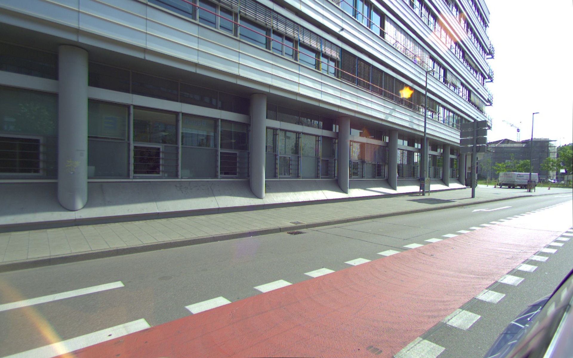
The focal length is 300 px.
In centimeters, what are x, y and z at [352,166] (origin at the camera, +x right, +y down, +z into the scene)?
(406, -54, 1724)

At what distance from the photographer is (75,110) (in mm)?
7327

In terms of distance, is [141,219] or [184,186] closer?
[141,219]

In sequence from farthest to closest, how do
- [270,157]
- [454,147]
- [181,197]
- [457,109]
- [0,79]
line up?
[454,147] > [457,109] > [270,157] > [181,197] > [0,79]

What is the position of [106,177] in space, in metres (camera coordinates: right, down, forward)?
(-5.09, 0.06, 8.58)

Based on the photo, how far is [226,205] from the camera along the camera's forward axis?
33.4 ft

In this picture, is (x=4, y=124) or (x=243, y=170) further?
(x=243, y=170)

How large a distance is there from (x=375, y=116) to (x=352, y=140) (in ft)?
5.89

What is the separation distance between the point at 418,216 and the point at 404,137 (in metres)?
12.3

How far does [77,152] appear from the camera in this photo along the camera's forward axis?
739cm

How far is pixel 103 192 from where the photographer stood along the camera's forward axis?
26.6 feet

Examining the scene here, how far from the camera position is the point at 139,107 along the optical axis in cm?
910

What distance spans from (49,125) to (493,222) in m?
13.7

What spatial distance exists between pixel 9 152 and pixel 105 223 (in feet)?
21.3

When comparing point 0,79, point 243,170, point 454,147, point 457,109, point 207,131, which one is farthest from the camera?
point 454,147

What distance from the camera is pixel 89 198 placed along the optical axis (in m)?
7.76

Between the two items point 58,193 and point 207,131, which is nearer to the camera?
point 58,193

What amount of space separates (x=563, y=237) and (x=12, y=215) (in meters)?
13.3

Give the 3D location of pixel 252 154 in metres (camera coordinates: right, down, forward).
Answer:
(-1.14, -0.77, 11.42)

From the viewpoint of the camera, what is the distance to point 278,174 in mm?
13012

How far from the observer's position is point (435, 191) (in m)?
24.5

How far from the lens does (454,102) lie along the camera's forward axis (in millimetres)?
27082

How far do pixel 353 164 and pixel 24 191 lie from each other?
15925mm
